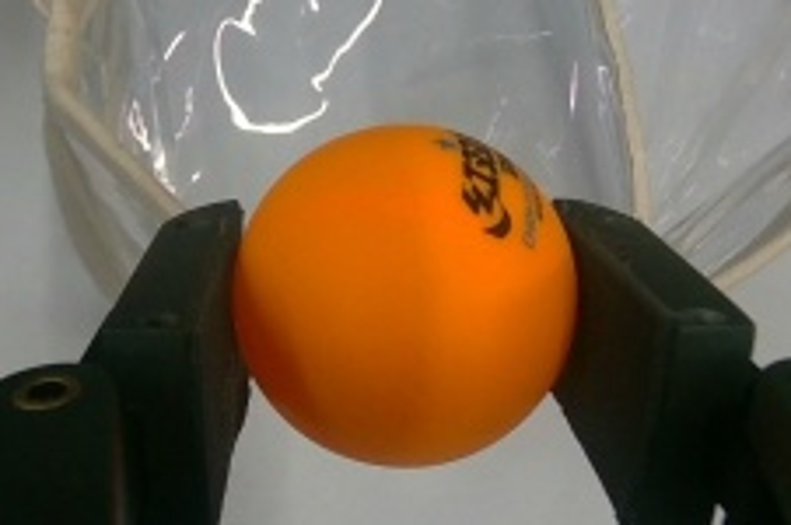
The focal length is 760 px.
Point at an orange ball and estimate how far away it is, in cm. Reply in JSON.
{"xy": [400, 302], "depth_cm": 8.4}
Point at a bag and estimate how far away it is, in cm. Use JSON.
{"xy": [673, 22], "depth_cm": 37.0}
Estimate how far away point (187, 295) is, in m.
0.081
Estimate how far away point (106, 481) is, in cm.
6.1
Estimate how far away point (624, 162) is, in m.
0.356
